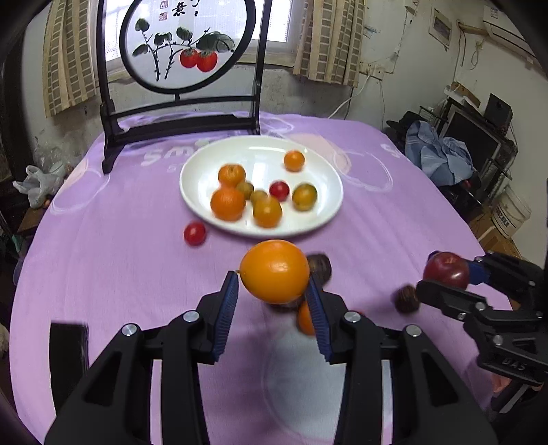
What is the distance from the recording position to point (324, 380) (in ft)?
0.53

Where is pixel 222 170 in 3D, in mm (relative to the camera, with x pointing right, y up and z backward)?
(-73, 82, -306)

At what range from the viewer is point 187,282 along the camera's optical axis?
220 millimetres

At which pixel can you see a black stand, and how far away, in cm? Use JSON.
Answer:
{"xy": [182, 127], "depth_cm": 40.3}

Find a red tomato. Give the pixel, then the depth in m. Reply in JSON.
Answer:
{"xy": [194, 233], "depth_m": 0.244}

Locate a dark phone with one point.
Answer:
(69, 356)

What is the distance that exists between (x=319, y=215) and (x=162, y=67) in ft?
1.39

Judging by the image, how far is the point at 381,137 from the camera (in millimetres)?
556

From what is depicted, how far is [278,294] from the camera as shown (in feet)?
0.33

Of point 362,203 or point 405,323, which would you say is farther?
point 362,203

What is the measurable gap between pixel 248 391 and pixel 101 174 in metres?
0.47

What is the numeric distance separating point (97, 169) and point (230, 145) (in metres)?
0.31

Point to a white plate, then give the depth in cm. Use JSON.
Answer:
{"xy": [325, 212], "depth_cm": 29.4}

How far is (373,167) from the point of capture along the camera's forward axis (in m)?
0.43

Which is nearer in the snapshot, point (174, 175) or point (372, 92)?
point (174, 175)

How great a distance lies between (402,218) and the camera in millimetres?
330

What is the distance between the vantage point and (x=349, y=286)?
23.9 centimetres

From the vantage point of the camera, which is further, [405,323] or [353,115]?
[353,115]

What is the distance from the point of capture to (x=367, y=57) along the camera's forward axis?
0.81 metres

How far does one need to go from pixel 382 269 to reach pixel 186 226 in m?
0.28

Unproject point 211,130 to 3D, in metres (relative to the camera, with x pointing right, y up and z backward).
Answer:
(-0.132, 0.212, -0.425)
